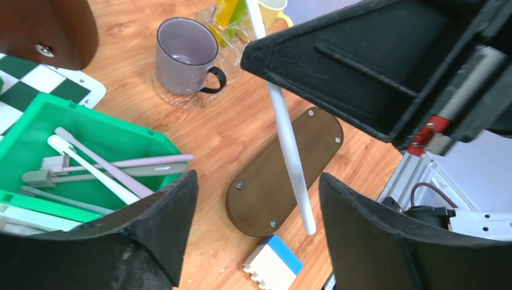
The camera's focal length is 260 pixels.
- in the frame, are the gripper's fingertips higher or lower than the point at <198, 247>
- The gripper's fingertips are higher in the frame.
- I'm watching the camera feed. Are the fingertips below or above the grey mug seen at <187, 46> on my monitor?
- The fingertips appear below the grey mug seen at <187, 46> in the picture.
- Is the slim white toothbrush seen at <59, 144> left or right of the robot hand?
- The slim white toothbrush seen at <59, 144>? left.
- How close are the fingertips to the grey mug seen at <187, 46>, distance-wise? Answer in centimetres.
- The fingertips are 35.8cm from the grey mug seen at <187, 46>.
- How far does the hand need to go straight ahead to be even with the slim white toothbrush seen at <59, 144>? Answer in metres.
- Approximately 0.121m.
